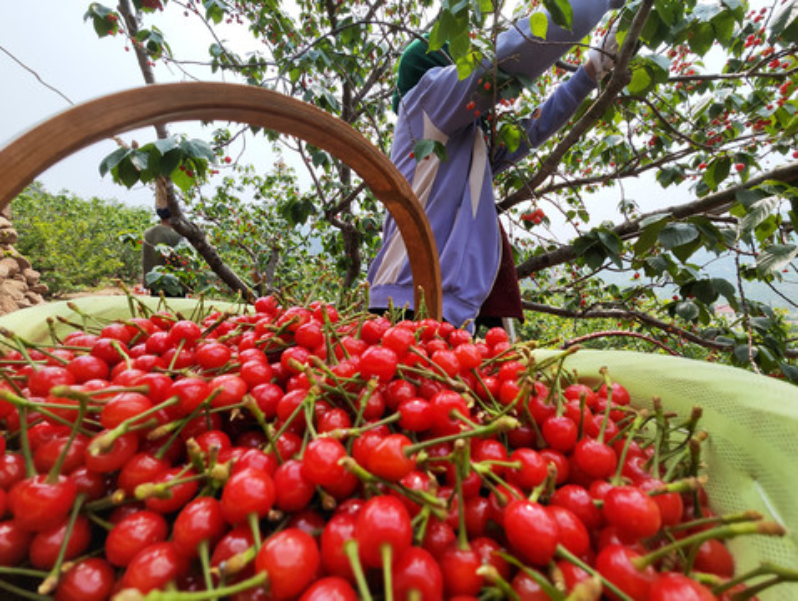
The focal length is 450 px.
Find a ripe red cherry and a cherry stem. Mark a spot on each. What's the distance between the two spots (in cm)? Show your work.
Ripe red cherry: at (383, 530), depth ≈ 10.9 cm
Cherry stem: at (710, 536), depth ≈ 10.9 cm
Difference in the image plane ≈ 7.9 cm
Depth difference = 10.9 - 10.9 = 0.0 cm
Distance = √(difference in the image plane² + depth difference²) = √(7.9² + 0.0²) = 7.9 cm
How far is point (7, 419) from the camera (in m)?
0.143
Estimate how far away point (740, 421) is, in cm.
15.3
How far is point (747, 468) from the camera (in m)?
0.146
